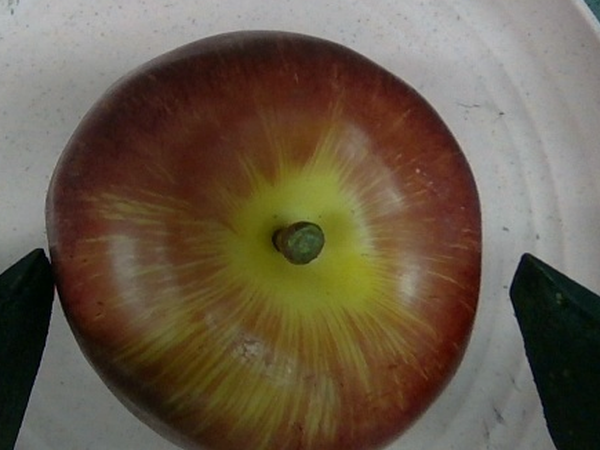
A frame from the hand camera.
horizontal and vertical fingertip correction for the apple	0.00 m left, 0.02 m up
